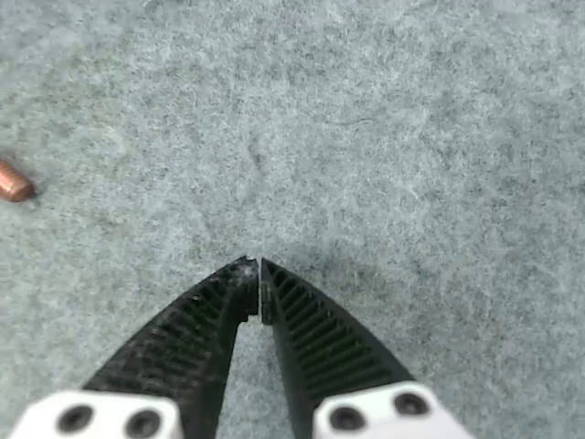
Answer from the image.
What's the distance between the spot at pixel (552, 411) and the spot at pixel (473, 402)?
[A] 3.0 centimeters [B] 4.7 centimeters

A

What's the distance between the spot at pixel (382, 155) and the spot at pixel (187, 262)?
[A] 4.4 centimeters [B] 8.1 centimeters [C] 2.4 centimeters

B

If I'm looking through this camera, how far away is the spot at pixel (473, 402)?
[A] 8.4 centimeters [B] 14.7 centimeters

B

